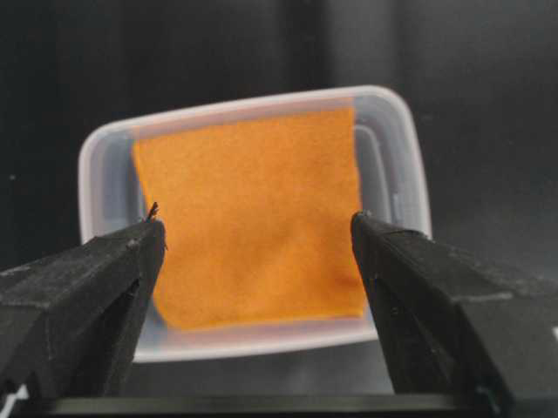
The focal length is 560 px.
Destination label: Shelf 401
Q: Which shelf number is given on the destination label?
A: 401
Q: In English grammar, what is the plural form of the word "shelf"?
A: Shelves
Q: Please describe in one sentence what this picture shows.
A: The picture shows two dark gripper fingers above a translucent, open plastic container with an orange cloth inside it, set on a dark surface.
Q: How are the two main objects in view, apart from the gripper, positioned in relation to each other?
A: Orange cloth inside the plastic container
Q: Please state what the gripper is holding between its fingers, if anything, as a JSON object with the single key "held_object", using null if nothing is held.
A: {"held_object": null}
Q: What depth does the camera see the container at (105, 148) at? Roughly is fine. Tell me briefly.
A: It's roughly 14 inches from the lens.
